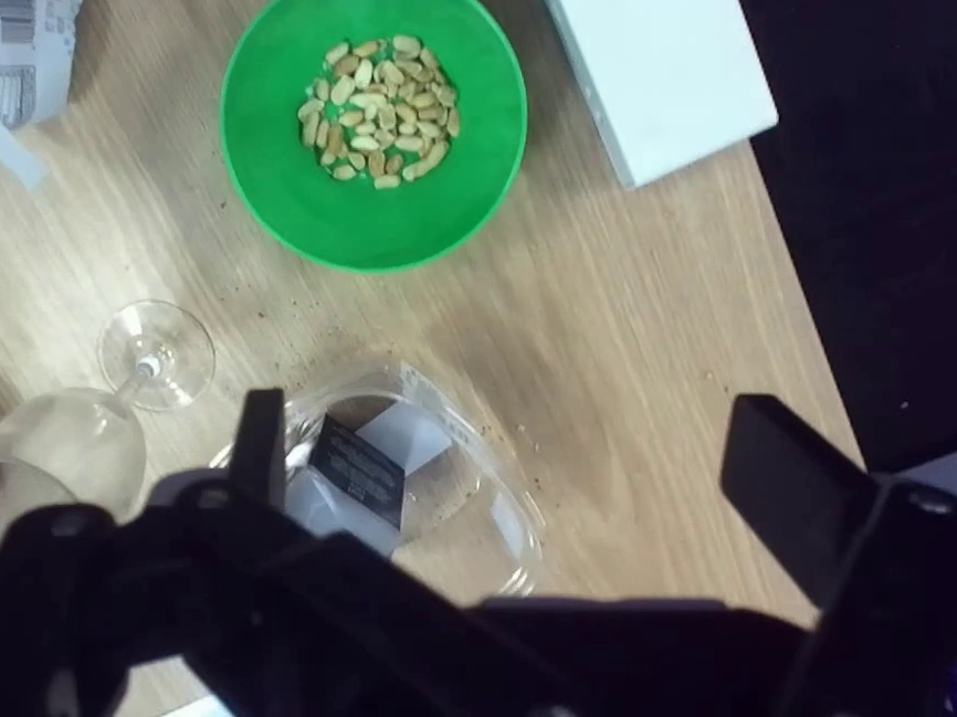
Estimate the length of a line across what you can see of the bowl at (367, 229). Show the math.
Actual size ≈ 15.9 cm
Edge pixels: (221, 116), (526, 116)
Size in the image = 526 − 221 = 305 px
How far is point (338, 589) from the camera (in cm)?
8.8
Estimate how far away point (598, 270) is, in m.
0.509
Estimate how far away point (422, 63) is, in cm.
46.2
